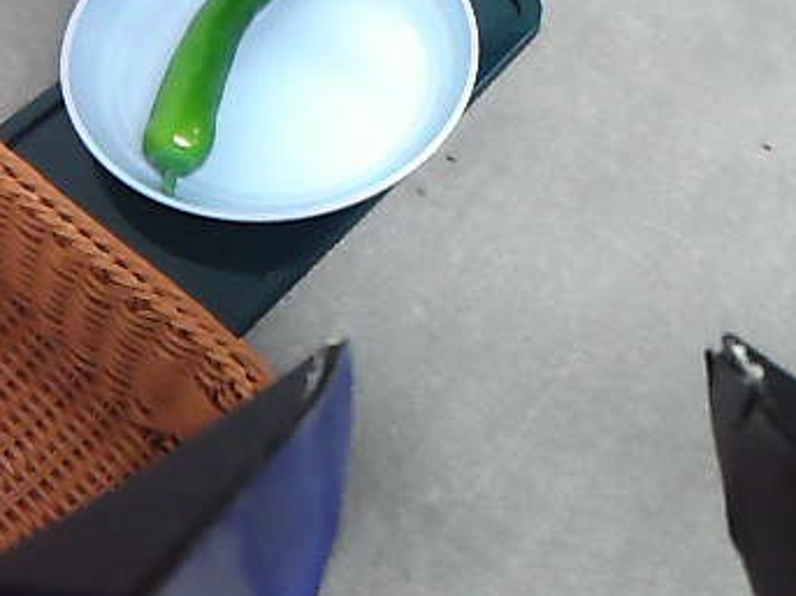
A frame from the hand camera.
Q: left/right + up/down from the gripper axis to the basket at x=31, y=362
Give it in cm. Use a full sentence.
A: The sideways and vertical offset from the gripper's axis to the basket at x=31, y=362 is 21.2 cm to the left and 16.3 cm down.
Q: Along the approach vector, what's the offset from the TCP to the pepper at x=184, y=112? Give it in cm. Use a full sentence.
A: The gripper's remaining advance to be level with the pepper at x=184, y=112 is 37.1 cm.
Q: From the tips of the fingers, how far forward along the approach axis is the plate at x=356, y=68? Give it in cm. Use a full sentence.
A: Projected onto the approach axis, the distance from the fingertips to the plate at x=356, y=68 comes to 43.2 cm.
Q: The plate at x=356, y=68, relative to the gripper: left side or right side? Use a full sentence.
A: Relative to my fingers, the plate at x=356, y=68 is on my left.
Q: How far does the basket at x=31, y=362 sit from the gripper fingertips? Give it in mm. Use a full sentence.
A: The gap between the jaw tips and the basket at x=31, y=362 is about 387 mm.
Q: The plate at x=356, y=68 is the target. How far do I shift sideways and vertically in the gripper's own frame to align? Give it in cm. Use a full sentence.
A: The sideways and vertical offset from the gripper's axis to the plate at x=356, y=68 is 9.5 cm to the left and 7.7 cm down.
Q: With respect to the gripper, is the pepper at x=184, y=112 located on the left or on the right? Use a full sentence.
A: Relative to my fingers, the pepper at x=184, y=112 is on my left.
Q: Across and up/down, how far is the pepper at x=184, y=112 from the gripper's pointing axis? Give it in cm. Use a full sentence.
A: In gripper coordinates, pointing the fingers straight at the pepper at x=184, y=112 calls for a shift of 16.7 cm to the left and 8.2 cm down.
